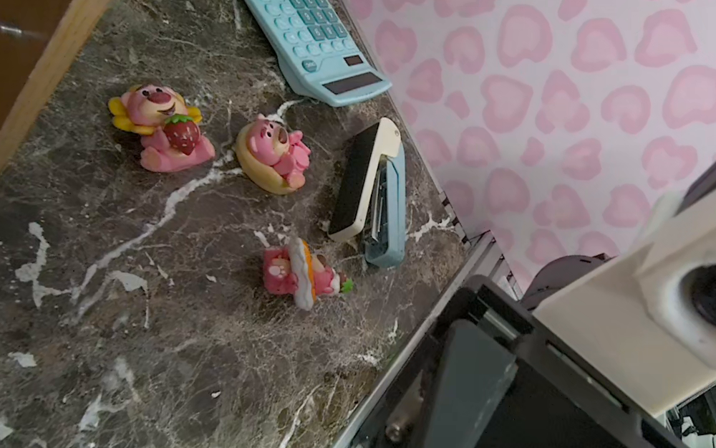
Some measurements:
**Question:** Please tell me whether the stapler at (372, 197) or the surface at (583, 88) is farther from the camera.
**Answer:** surface at (583, 88)

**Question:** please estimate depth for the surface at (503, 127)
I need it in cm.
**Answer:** 68.2

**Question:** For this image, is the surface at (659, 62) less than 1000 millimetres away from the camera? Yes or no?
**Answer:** yes

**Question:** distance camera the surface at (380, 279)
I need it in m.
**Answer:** 0.516

